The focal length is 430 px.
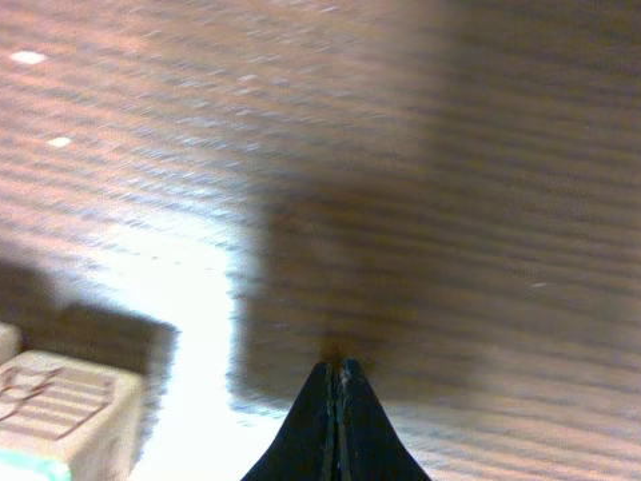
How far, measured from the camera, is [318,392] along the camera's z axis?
0.251ft

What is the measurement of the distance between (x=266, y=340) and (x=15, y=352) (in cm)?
5.6

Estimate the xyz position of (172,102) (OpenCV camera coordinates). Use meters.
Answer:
(-0.030, -0.029, 0.090)

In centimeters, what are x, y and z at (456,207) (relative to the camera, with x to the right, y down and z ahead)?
(2.9, -0.7, 9.1)

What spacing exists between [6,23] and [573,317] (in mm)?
135

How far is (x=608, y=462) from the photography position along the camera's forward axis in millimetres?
99

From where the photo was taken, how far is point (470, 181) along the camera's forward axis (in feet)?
0.295

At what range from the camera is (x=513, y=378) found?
0.097 meters

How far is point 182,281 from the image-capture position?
3.78 inches

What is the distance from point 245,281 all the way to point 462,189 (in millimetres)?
51

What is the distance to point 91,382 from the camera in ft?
0.294

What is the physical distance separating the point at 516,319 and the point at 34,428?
95 millimetres

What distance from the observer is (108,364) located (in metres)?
0.100

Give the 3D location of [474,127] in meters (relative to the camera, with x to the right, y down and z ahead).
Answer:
(0.032, -0.023, 0.088)

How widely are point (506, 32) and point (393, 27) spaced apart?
0.023 meters

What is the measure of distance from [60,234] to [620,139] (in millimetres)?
121

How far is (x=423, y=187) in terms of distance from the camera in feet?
0.297

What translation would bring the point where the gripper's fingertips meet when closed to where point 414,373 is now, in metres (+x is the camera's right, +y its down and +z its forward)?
(0.020, -0.004, 0.002)

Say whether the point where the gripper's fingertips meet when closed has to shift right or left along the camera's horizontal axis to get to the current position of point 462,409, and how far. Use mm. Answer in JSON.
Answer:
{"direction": "right", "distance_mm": 31}

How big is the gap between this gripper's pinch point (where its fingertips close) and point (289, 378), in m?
0.010

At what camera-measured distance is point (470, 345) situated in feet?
0.314
